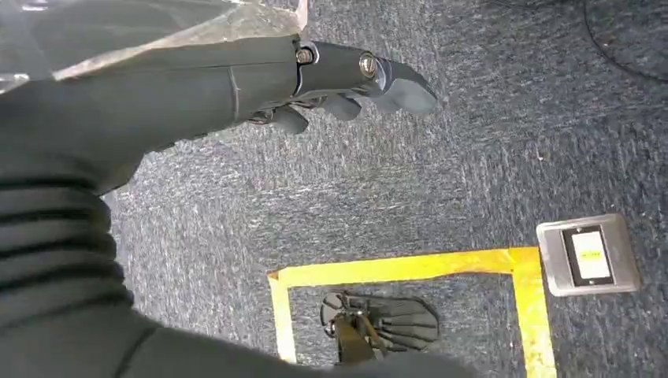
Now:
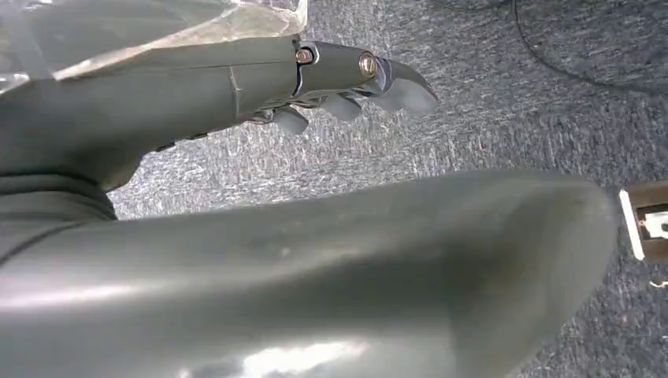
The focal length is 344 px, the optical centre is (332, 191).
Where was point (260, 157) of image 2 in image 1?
[297, 162]
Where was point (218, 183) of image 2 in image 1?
[254, 188]
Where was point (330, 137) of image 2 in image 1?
[372, 143]
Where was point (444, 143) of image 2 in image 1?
[497, 151]
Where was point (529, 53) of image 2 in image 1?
[597, 52]
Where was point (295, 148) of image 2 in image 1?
[334, 154]
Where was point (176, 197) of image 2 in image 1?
[211, 201]
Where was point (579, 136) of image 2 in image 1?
[656, 145]
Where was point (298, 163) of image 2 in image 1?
[338, 169]
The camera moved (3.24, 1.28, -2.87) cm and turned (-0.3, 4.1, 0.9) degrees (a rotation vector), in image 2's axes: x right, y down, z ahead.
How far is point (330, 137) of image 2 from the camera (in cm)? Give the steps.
Match in image 1: (372, 143)
Lens distortion: small
With the camera's turn undone = (372, 143) rotated by (0.3, -4.1, -0.9) degrees = (346, 141)
Shift in x = 346 - 330 = 16 px
Pixels from centre = 346 - 332 = 14 px
Depth = (focal length × move right - pixels from centre × move ahead) / shift = (344 × 3.24 - 14 × (-2.87)) / 16 = (1114.56 - (-40.18)) / 16 = 1154.74 / 16 = 72.2 cm
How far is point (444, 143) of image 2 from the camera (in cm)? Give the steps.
Match in image 1: (497, 151)
Lens distortion: small
With the camera's turn undone = (497, 151) rotated by (0.3, -4.1, -0.9) degrees = (467, 148)
Shift in x = 467 - 444 = 23 px
Pixels from centre = 467 - 332 = 135 px
Depth = (focal length × move right - pixels from centre × move ahead) / shift = (344 × 3.24 - 135 × (-2.87)) / 23 = (1114.56 - (-387.45)) / 23 = 1502.01 / 23 = 65.3 cm
